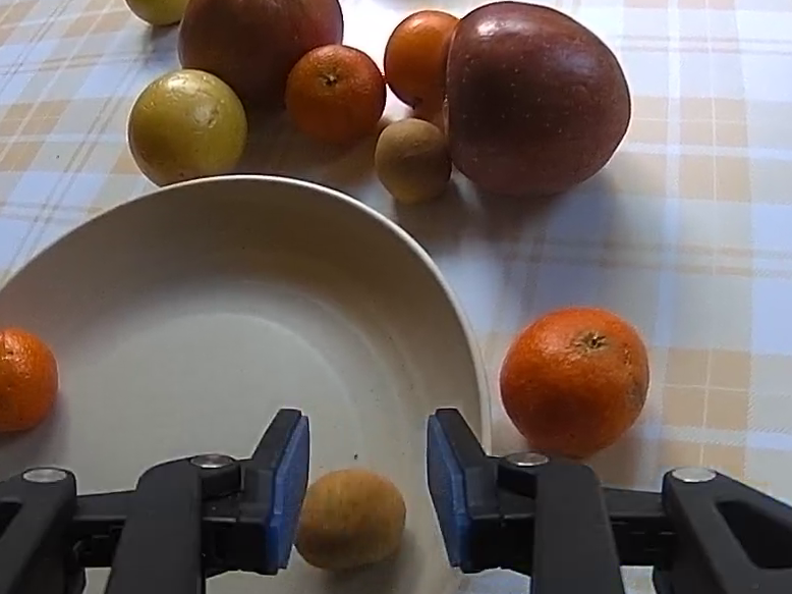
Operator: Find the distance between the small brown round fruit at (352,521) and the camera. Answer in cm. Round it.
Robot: The camera is 16 cm from the small brown round fruit at (352,521).
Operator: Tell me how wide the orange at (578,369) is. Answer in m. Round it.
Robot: I'd say 0.04 m.
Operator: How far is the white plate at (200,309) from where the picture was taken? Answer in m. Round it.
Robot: Looks like 0.26 m.
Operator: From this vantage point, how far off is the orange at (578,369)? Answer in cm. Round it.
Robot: 18 cm or so.
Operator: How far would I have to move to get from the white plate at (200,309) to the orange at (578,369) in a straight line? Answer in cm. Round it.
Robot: approx 14 cm
